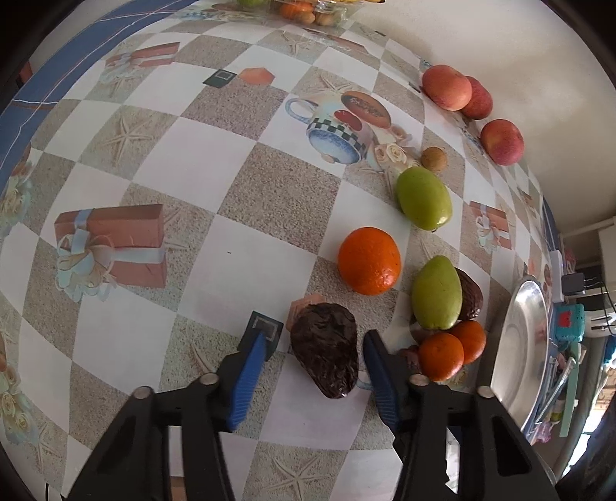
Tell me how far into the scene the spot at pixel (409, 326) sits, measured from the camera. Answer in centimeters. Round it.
approximately 16 centimeters
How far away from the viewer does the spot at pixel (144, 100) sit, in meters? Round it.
approximately 0.11 meters
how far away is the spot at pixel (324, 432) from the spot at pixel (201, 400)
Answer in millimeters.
approximately 98 millimeters
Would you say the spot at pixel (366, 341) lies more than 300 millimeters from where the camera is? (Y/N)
N
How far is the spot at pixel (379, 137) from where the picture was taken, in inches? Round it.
approximately 7 inches
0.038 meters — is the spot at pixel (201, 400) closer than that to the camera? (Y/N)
N
